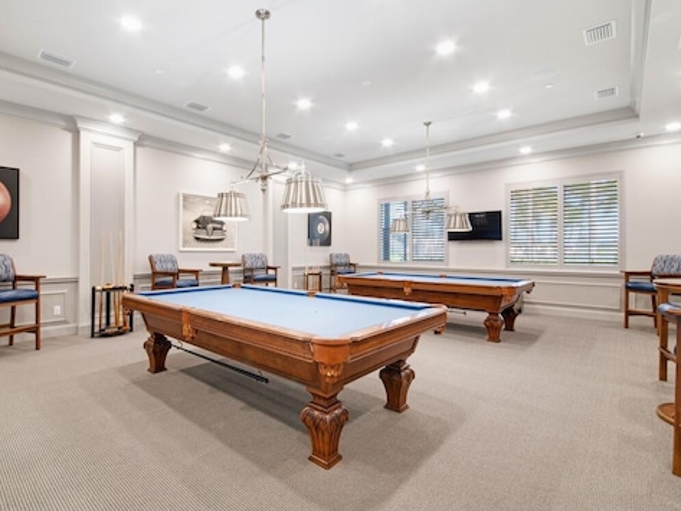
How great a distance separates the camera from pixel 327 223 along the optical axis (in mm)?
9158

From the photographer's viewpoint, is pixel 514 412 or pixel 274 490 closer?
pixel 274 490

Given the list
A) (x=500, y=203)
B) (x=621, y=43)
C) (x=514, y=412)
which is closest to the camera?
(x=514, y=412)

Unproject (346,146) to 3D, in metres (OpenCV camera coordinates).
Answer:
(0.06, -2.13, 7.07)

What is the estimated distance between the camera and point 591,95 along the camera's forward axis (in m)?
5.03

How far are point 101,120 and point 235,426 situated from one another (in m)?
4.62

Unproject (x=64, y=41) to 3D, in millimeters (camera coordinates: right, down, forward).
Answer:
(-2639, -2044, 3104)

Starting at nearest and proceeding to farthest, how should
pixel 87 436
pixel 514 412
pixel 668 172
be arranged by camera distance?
pixel 87 436 < pixel 514 412 < pixel 668 172

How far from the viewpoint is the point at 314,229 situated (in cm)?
877

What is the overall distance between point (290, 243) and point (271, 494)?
6577 millimetres

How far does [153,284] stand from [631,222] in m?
7.59

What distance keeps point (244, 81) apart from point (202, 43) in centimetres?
84

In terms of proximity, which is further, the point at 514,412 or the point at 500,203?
the point at 500,203

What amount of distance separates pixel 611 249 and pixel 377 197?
4.62 m

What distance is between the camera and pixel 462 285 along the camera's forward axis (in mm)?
4756

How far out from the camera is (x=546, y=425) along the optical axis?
2.65 meters

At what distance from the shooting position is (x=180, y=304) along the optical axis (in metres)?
2.84

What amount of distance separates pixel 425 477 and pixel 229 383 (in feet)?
5.81

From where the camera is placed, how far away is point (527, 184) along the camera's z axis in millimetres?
7297

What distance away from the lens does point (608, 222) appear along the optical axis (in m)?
6.66

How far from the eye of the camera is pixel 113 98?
414 cm

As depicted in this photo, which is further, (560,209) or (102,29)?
(560,209)

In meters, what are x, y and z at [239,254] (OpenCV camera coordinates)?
(-2.00, -0.03, 6.89)
